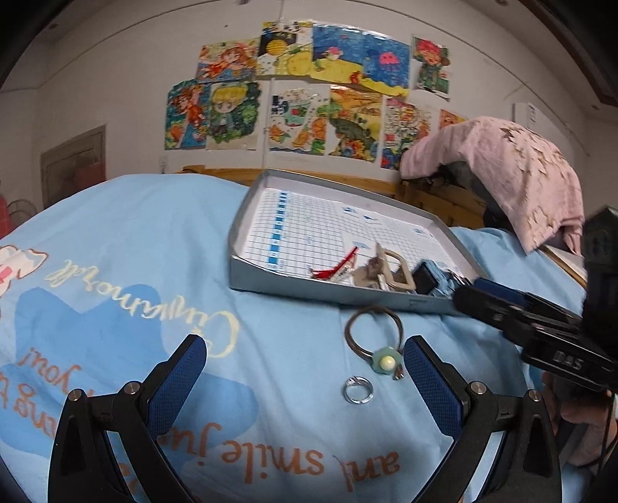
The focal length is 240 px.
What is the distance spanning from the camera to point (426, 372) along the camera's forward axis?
0.08m

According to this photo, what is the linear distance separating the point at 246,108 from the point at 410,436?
3.951ft

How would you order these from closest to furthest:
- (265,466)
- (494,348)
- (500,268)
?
(265,466) < (494,348) < (500,268)

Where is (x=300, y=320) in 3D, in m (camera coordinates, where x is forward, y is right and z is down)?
(0.200, -0.005, 0.043)

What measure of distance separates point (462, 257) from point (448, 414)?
14.31 inches

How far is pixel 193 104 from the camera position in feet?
2.81

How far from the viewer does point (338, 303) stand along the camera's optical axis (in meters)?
0.22

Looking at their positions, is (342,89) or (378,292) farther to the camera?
(342,89)

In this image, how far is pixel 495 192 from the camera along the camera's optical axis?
43.6cm

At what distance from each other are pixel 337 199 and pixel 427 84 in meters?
1.09

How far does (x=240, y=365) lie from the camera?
151 millimetres

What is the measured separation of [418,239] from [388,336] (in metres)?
0.24

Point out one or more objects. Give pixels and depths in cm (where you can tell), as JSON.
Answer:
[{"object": "blue printed sheet", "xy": [135, 290], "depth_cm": 16.0}, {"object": "grey tray", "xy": [294, 288], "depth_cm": 20.5}, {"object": "small silver ring", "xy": [357, 391]}, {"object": "green flower bead", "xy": [381, 346], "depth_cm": 19.3}, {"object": "pink cloth", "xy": [514, 170]}]

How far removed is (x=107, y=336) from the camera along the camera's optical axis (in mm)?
119

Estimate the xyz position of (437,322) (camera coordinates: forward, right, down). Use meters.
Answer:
(0.227, 0.144, 0.057)

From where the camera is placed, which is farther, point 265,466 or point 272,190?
point 272,190

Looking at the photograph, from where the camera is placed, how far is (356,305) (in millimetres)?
222

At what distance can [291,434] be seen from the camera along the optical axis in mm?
113
